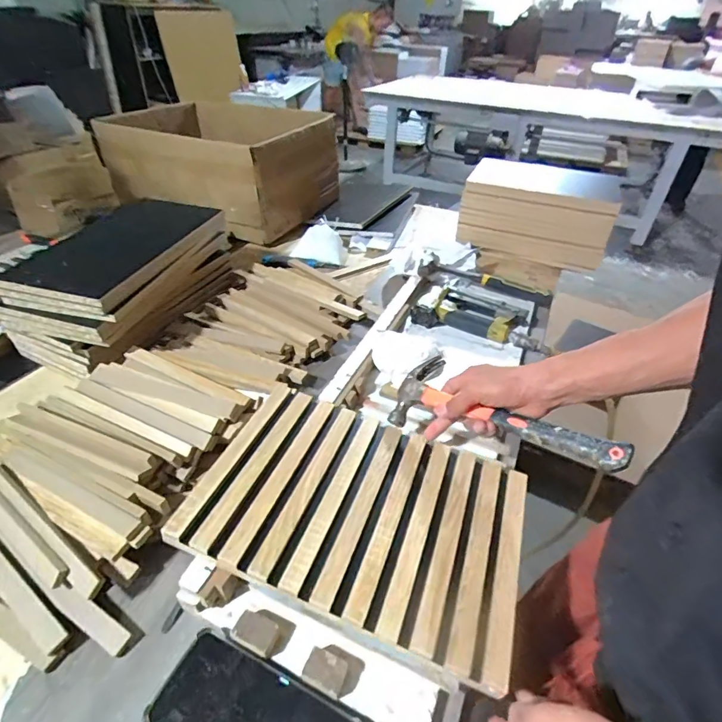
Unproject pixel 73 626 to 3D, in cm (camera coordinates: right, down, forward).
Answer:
(-27.3, 25.2, 41.4)

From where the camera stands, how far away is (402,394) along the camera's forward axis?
0.565 m

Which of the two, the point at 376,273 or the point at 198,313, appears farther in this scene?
the point at 376,273

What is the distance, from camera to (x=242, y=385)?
62.7 cm

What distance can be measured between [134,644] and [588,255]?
107.3cm

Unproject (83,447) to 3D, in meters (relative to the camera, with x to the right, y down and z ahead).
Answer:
(-0.336, 0.104, 0.529)

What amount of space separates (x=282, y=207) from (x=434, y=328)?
23.43 inches

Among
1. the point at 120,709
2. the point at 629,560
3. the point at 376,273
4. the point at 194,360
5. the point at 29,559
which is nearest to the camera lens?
the point at 629,560

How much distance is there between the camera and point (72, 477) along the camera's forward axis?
498 mm

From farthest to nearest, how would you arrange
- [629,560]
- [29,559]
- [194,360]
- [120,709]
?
[194,360] > [29,559] > [120,709] > [629,560]

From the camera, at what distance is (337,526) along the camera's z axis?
0.453 m

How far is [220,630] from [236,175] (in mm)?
887

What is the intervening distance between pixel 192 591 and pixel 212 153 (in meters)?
0.941

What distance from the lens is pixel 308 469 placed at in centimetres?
50.3

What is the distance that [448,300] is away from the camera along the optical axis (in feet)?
2.730

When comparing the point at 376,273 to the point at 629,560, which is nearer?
the point at 629,560

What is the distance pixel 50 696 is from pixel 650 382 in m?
0.610

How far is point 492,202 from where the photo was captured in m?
1.050

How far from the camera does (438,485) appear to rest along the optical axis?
1.659 ft

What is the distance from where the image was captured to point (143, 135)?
1.100m

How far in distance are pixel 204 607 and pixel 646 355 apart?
1.590 feet

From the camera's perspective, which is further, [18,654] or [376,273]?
[376,273]

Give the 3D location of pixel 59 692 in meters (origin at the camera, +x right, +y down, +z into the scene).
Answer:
(-0.264, 0.291, 0.383)
